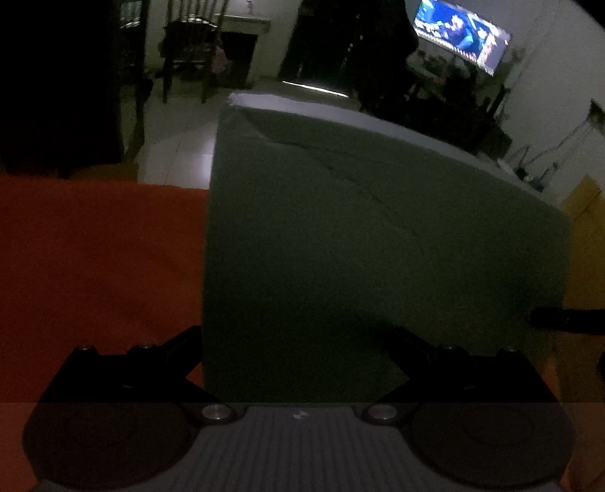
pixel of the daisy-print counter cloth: not in the image
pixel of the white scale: not visible
